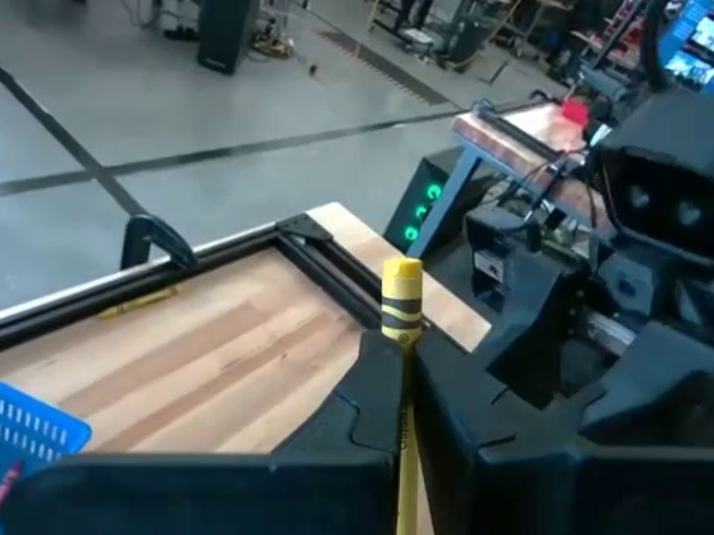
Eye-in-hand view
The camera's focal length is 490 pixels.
- Okay, the spot at pixel (579, 293) versus the yellow crayon located at (400, 298): which one's closer to the camera? Reply in plain English.
- The yellow crayon located at (400, 298) is nearer.
- Okay, the spot at pixel (136, 358) versus the spot at pixel (268, 123): which one's closer to the camera? Reply in plain English.
- The spot at pixel (136, 358) is nearer.
- Okay, the spot at pixel (705, 26) versus the spot at pixel (48, 33): which one's closer to the camera? Reply in plain English.
- The spot at pixel (705, 26) is nearer.
- Okay, the spot at pixel (69, 51) versus the spot at pixel (154, 513): which one's closer to the camera? Reply in plain English.
- The spot at pixel (154, 513) is nearer.
- The spot at pixel (69, 51) and the yellow crayon located at (400, 298): distance? Round it. Reply in plain English.
- Around 3.4m.
- Length of the straight line joining the spot at pixel (154, 513) and the spot at pixel (136, 358)? Round it. Reply in plain English.
- That's roughly 0.5m.
